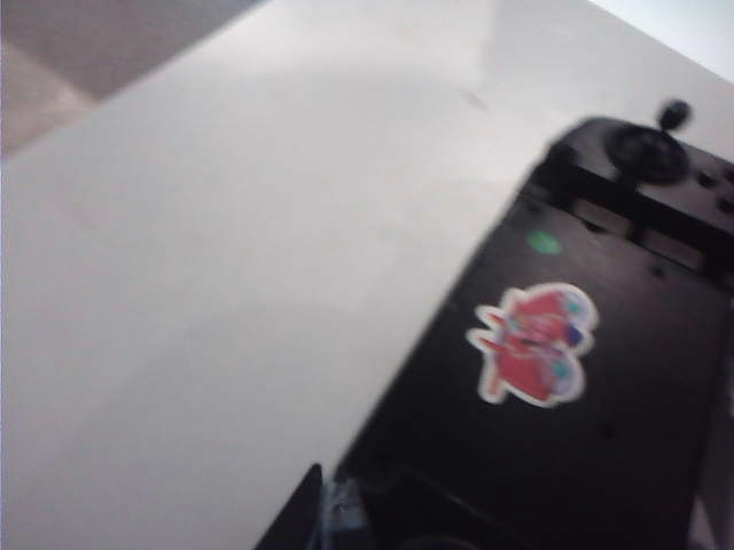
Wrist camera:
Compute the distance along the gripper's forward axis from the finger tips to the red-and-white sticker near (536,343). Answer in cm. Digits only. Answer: 6.7
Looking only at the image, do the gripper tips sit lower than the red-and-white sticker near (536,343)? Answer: yes
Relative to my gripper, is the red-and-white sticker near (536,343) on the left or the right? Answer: right
